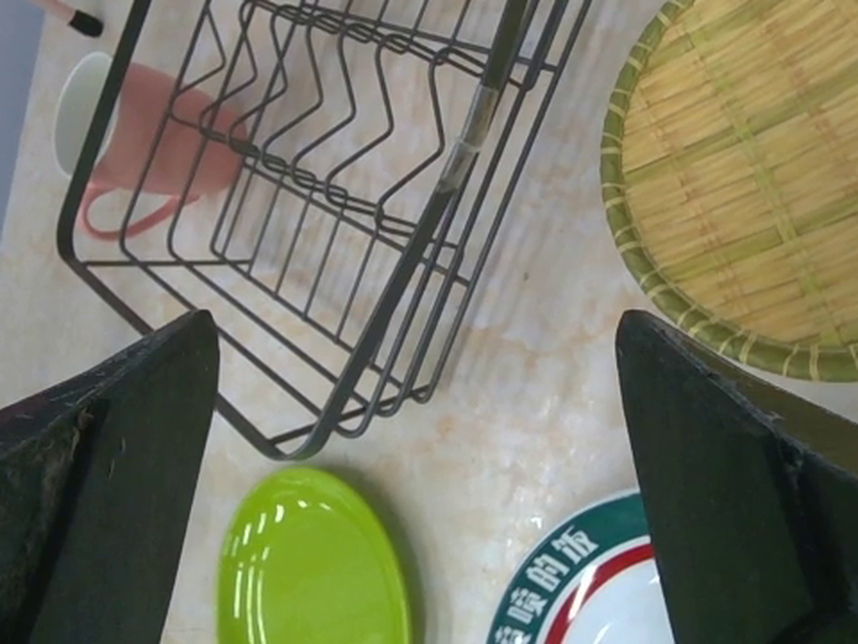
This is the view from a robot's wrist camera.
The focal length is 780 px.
(1) In this photo, which way must the pink cup travel vertically to reach the lime-green plate at x=308, y=573: up or down? Return JSON.
Solution: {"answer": "down"}
(2) If the gripper heads right from where it is now, is it moving toward the pink cup? Return JSON.
Solution: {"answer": false}
(3) Compared with the rack at x=388, y=8, is the gripper farther left? Return JSON.
Solution: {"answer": false}
(4) Direction check: does moving the pink cup to the lime-green plate at x=308, y=573 mean going left or right in the image? Return JSON.
Solution: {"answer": "right"}
(5) For moving the lime-green plate at x=308, y=573 to the rack at x=388, y=8, state the direction in the image: up or down. Return JSON.
Solution: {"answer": "up"}
